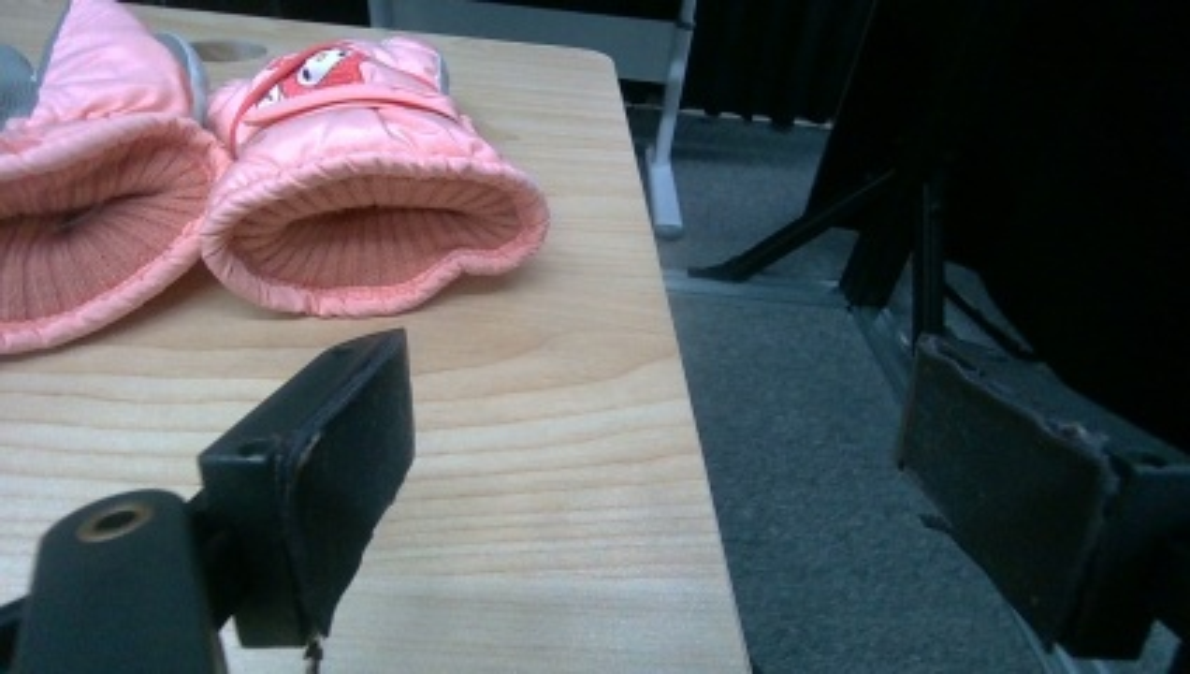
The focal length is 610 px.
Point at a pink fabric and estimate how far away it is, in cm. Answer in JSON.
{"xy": [374, 203], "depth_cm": 17.5}
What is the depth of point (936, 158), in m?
1.08
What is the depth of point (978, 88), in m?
1.00
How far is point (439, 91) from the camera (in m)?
0.25
